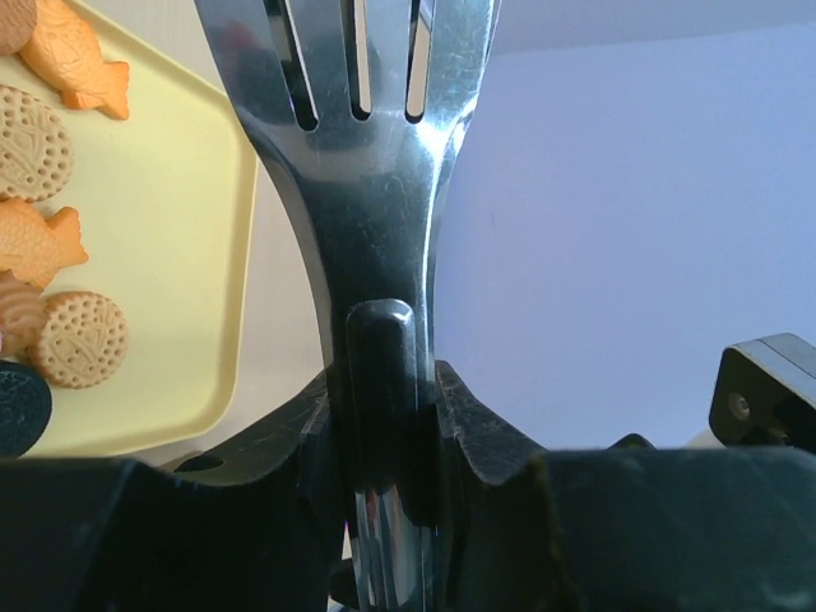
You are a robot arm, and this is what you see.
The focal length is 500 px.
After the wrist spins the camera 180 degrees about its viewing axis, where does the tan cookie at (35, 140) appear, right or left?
right
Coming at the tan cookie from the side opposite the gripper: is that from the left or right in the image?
left
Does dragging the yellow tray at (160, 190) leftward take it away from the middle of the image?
yes
